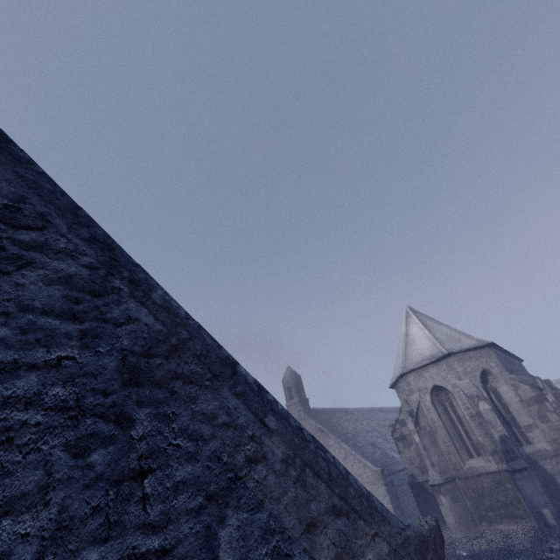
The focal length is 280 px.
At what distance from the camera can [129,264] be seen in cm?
208

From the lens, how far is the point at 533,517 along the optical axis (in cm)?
1140

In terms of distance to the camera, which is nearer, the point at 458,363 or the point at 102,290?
the point at 102,290

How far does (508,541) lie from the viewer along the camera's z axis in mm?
10719

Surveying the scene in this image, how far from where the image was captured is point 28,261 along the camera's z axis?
1597 mm

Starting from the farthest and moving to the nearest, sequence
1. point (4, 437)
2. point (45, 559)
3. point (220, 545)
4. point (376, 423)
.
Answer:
1. point (376, 423)
2. point (220, 545)
3. point (4, 437)
4. point (45, 559)

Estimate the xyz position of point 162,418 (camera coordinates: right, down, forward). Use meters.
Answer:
(-0.66, 0.77, 1.56)

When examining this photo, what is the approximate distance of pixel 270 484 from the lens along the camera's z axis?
1734mm

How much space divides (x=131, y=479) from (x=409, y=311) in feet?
69.6

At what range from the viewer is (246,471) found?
5.53 ft

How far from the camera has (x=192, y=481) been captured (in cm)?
148

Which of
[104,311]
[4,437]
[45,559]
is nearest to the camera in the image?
[45,559]

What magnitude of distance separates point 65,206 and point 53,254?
483mm

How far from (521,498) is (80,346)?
17620 millimetres

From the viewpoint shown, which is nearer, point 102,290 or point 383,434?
point 102,290

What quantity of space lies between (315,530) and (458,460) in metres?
16.6

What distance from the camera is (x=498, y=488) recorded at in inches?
495

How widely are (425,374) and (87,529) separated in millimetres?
17895

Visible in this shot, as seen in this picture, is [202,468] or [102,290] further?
[102,290]

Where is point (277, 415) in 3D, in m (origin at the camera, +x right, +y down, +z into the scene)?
(-0.02, 1.01, 2.10)

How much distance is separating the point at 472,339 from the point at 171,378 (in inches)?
761

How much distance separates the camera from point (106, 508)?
1.22 metres

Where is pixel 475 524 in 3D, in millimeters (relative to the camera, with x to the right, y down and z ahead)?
(8812, 11020, 12617)
